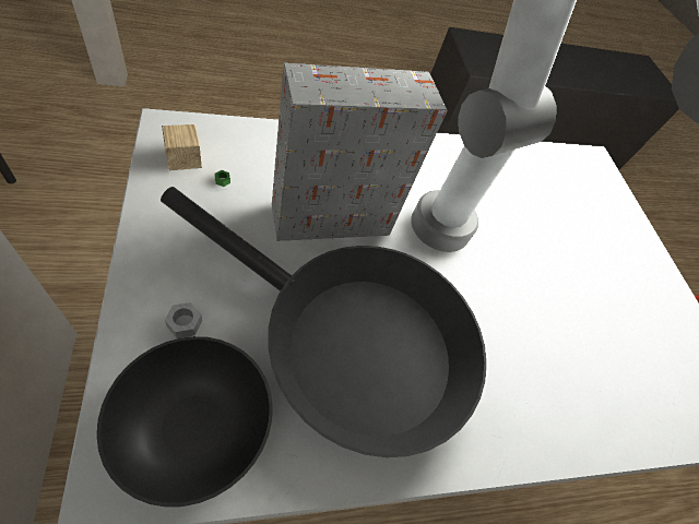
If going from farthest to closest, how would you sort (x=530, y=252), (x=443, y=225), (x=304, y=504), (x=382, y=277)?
(x=530, y=252), (x=443, y=225), (x=382, y=277), (x=304, y=504)

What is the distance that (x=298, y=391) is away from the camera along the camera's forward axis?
1.493 ft

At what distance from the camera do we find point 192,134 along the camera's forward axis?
58.2 centimetres

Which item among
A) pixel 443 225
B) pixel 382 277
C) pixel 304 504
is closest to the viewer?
pixel 304 504

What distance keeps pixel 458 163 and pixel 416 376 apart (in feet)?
0.841

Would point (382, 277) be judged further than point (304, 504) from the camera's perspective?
Yes

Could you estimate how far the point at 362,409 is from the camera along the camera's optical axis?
467 mm

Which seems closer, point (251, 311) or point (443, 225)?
point (251, 311)

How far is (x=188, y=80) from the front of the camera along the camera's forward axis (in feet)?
6.309

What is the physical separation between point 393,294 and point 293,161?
0.210m

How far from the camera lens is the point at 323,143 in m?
0.441

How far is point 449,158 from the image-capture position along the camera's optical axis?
2.381 feet

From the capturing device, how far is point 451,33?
157.2 centimetres

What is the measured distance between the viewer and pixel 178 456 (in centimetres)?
40.8

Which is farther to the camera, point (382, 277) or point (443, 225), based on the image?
point (443, 225)

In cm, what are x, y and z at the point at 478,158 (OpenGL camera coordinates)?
(14.7, 11.7, -49.9)

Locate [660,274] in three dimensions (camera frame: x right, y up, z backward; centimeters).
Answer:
(47.8, -1.9, -67.6)

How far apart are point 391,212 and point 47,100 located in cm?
175.2

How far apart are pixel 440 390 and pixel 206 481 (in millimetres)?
258

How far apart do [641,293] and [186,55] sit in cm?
205.9

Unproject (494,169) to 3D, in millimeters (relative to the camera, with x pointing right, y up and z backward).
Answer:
(167, 106, -507)

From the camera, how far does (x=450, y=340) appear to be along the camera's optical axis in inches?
20.71

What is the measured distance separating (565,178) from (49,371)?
121.9 cm
